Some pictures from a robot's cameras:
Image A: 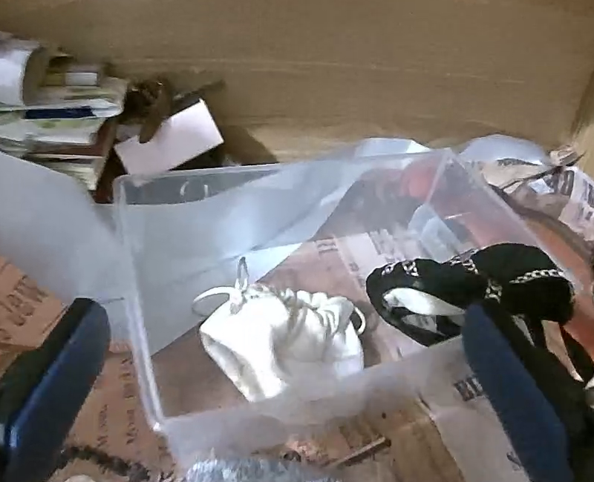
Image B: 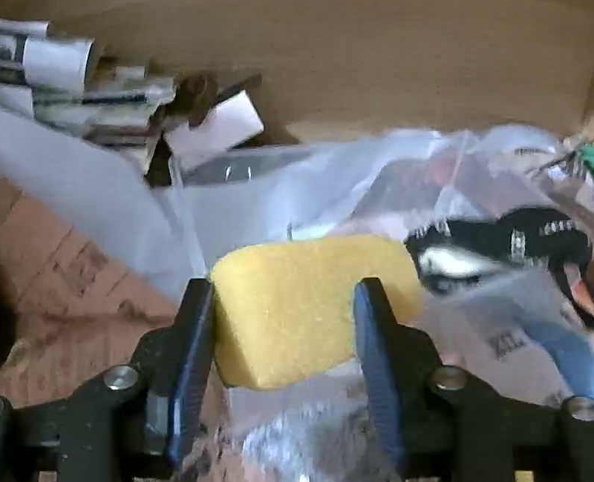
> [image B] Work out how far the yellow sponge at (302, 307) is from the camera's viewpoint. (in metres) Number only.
0.114
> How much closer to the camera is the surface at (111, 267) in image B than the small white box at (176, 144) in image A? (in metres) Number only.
0.057
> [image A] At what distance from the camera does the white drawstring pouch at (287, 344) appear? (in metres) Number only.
0.227
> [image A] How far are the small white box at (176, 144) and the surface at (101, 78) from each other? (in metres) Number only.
0.074
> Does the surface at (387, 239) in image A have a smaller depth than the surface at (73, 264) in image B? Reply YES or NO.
NO
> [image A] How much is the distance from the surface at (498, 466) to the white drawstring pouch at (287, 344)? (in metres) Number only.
0.147
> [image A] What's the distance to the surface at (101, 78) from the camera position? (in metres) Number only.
0.288
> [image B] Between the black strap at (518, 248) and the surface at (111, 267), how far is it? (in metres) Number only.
0.228
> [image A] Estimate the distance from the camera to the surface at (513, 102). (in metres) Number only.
0.437
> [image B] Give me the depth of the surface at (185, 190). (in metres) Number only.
0.324
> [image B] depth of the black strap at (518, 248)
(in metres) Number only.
0.232
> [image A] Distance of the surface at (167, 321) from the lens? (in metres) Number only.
0.278
